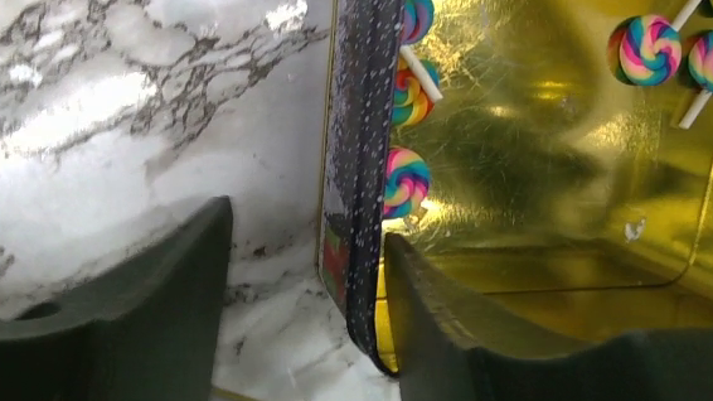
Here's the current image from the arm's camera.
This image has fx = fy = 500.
L/R of the shallow gold tin tray at pixel (x=573, y=208) w.r.t. gripper	Right
